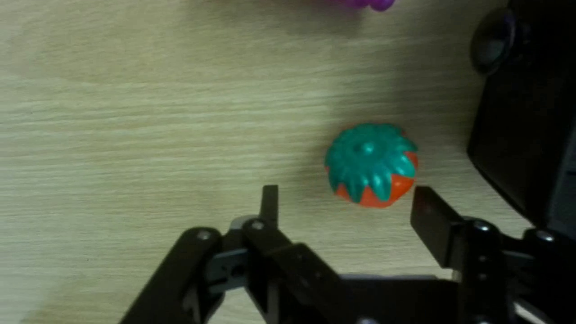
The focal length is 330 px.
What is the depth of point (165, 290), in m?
0.087
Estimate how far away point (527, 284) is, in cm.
11.5
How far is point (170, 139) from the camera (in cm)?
20.9
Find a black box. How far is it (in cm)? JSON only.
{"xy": [512, 148], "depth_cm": 12.7}
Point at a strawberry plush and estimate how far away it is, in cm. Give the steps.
Pixel: (371, 164)
Edge pixels: (325, 165), (417, 165)
Span in the image = 417 − 325 = 92 px
Real span ≈ 4.7 cm
Depth = focal length × real span ÷ span in the image = 330 × 4.7 ÷ 92 = 16.9 cm
